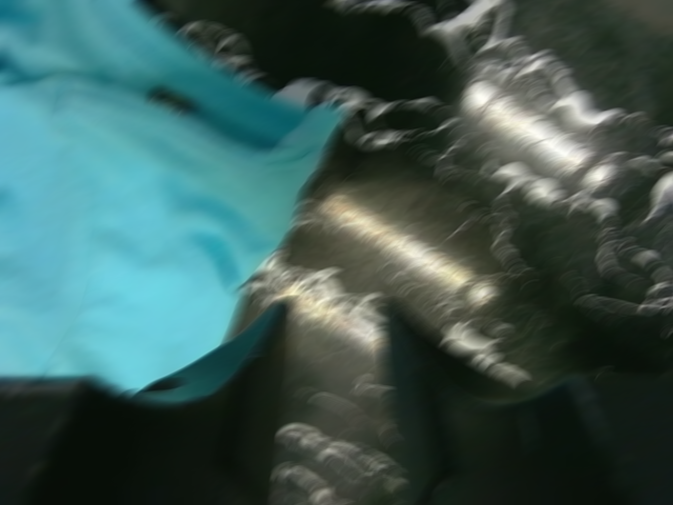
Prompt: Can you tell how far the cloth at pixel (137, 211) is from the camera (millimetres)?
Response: approximately 213 millimetres

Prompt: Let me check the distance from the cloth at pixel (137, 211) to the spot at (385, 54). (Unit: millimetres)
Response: approximately 146 millimetres

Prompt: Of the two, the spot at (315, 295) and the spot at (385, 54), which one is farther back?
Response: the spot at (315, 295)

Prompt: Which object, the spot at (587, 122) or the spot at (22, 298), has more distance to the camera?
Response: the spot at (22, 298)

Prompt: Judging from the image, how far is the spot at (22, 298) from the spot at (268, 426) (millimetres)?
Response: approximately 255 millimetres

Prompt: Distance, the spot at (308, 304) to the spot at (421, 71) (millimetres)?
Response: approximately 131 millimetres

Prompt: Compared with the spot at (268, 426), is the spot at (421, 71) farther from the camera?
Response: yes

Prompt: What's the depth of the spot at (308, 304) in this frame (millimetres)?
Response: approximately 230 millimetres

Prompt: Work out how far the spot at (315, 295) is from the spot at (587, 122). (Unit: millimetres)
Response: approximately 148 millimetres

